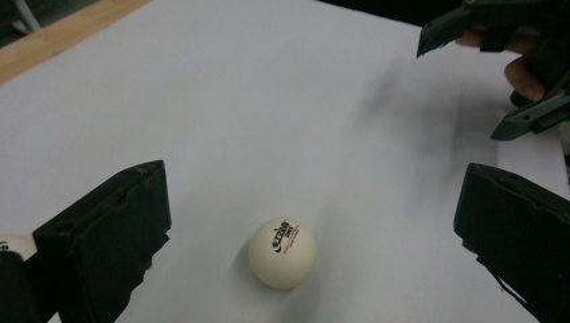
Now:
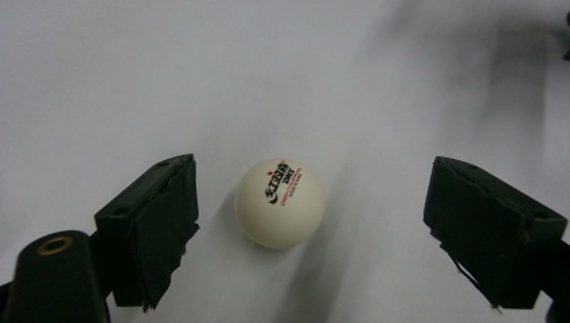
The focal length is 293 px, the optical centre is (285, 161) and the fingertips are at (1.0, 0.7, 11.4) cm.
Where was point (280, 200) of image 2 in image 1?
[282, 250]
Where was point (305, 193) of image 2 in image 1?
[302, 244]
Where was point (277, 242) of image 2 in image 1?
[280, 282]
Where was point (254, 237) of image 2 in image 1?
[263, 278]
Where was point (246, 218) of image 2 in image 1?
[257, 264]
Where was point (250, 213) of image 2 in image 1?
[260, 259]
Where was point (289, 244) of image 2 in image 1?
[290, 284]
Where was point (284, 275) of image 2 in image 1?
[286, 311]
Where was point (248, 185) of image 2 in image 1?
[258, 238]
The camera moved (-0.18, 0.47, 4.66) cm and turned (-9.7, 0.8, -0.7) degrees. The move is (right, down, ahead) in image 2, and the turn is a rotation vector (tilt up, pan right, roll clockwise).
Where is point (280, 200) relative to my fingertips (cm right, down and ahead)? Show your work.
In image 1: (282, 250)
Lens distortion: small
Corrected for the turn = (282, 250) rotated by (9.7, -0.8, 0.7) degrees = (277, 198)
Disparity in x = 277 − 280 = -3 px, too small to triangulate
Depth by eye ≈ 11.4 cm
Right of the camera = (x − centre x) × depth / focal length = (280 − 285) × 11.4 / 293 = -0.2 cm
Down from the camera = (y − centre y) × depth / focal length = (200 − 161) × 11.4 / 293 = 1.5 cm
Offset = (right, down, depth) − fingertips = (-0.2, 1.5, 11.4) − (1.0, 0.7, 11.4) = (-1.2, 0.8, 0.0) cm
Between the fingers? yes
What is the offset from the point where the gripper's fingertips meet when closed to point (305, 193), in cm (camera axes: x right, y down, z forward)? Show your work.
In image 1: (302, 244)
Lens distortion: small
Corrected for the turn = (302, 244) rotated by (9.7, -0.8, 0.7) degrees = (297, 193)
Disparity in x = 297 − 305 = -8 px, too small to triangulate
Depth by eye ≈ 11.9 cm
Right of the camera = (x − centre x) × depth / focal length = (305 − 285) × 11.9 / 293 = 0.8 cm
Down from the camera = (y − centre y) × depth / focal length = (193 − 161) × 11.9 / 293 = 1.3 cm
Offset = (right, down, depth) − fingertips = (0.8, 1.3, 11.9) − (1.0, 0.7, 11.4) = (-0.2, 0.6, 0.5) cm
Between the fingers? yes
